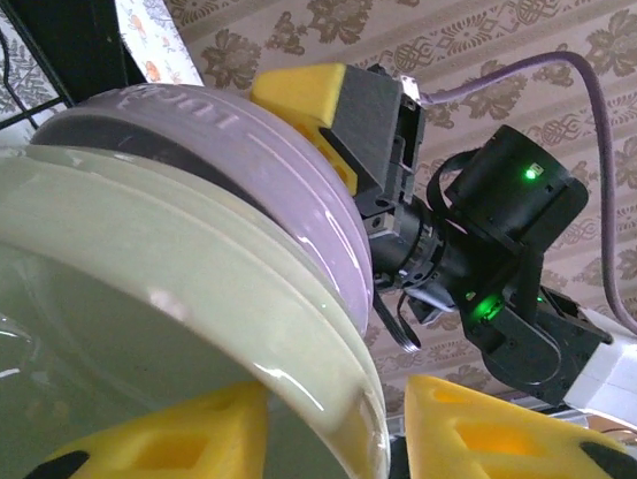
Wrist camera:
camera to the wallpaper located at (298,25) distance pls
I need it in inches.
19.5 inches
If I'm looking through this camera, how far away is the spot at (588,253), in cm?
58.7 centimetres
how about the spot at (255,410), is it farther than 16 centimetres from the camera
Nope
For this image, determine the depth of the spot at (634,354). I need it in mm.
278 millimetres
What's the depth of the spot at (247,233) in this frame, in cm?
8.5 centimetres
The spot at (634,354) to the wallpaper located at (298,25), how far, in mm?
440 millimetres
